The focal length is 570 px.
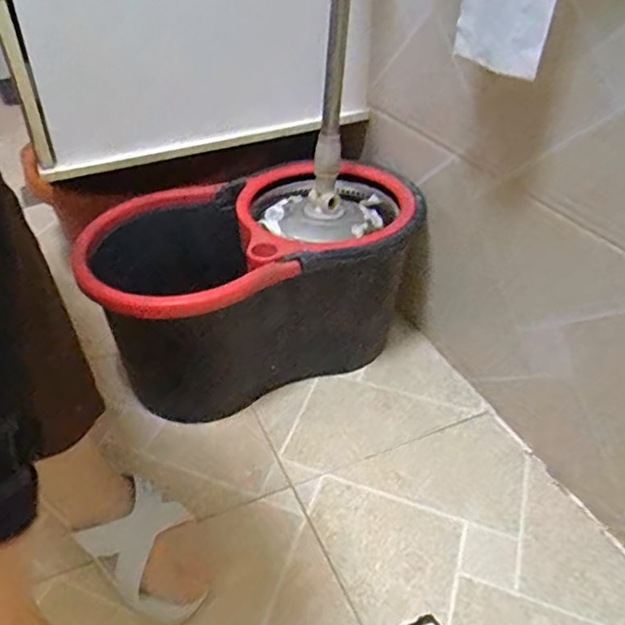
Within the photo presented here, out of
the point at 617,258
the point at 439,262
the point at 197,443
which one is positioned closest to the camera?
the point at 617,258

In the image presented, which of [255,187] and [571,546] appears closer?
[571,546]

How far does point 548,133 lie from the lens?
57.7 centimetres

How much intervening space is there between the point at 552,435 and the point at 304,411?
287mm

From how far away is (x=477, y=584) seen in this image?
0.589 metres

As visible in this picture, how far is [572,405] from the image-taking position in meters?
0.641

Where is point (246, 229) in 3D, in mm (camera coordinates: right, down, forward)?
(-82, -102, 685)

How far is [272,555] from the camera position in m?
0.594

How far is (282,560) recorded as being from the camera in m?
0.591

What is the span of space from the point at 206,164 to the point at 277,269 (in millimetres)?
219

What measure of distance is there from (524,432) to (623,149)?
1.152 feet

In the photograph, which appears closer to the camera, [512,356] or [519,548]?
[519,548]

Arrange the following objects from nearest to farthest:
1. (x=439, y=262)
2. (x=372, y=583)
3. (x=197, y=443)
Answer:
(x=372, y=583) → (x=197, y=443) → (x=439, y=262)

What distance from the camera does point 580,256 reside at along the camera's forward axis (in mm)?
562

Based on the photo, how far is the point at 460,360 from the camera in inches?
31.28

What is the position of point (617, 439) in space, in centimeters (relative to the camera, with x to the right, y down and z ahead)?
(29.8, 12.4, 60.8)

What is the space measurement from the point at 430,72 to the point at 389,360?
0.379 meters

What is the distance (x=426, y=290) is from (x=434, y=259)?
5.8 centimetres

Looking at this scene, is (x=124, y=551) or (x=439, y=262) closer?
(x=124, y=551)

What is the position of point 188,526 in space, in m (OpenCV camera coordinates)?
(-0.130, 0.218, 0.593)

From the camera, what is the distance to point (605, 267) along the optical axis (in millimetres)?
540

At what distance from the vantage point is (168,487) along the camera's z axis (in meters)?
0.622

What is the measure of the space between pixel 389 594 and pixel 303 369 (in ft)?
0.955
